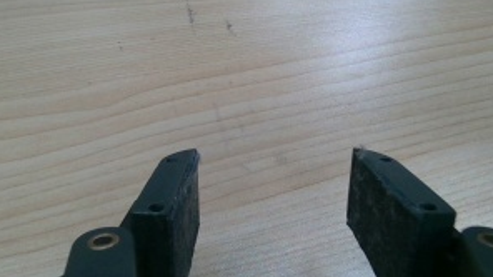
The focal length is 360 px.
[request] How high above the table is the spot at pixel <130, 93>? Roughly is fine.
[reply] 0 mm
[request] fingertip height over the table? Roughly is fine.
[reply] 35 mm
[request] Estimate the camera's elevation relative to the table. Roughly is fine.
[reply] 125 mm
